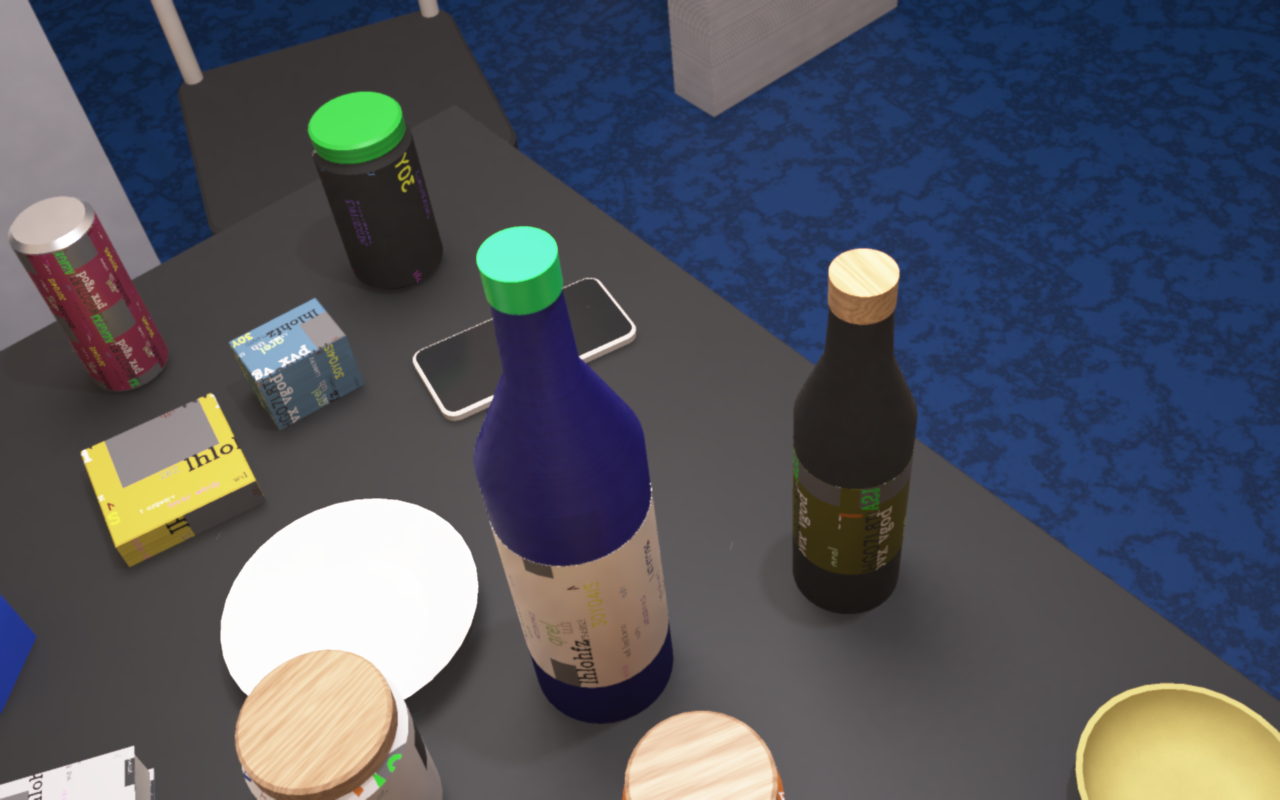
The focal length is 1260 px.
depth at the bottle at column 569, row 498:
52.5 centimeters.
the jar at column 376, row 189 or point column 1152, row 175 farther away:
Point column 1152, row 175.
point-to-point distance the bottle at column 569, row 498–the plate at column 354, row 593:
25.8 centimeters.
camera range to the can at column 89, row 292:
79.4 centimeters.
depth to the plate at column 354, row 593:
73.2 centimeters.
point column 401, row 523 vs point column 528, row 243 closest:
Point column 528, row 243.
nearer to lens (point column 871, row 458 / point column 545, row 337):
Point column 545, row 337.
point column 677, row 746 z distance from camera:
52.7 centimeters.
